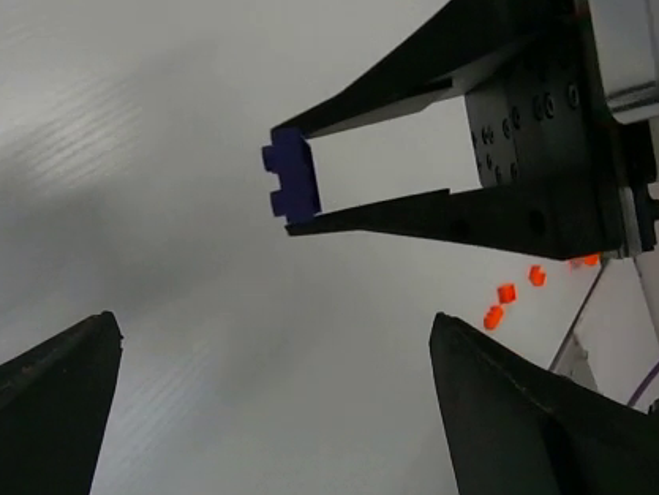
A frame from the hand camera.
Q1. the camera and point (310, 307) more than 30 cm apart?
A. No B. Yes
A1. B. Yes

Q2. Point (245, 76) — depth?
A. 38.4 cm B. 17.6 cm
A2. A. 38.4 cm

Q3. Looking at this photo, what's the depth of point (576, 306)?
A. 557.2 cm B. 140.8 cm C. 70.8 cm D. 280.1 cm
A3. C. 70.8 cm

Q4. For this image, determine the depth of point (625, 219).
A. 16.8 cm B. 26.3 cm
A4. A. 16.8 cm

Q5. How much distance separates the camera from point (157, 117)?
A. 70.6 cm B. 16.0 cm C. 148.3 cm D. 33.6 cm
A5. D. 33.6 cm

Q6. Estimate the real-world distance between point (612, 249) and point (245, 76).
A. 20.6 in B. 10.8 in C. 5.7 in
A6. B. 10.8 in

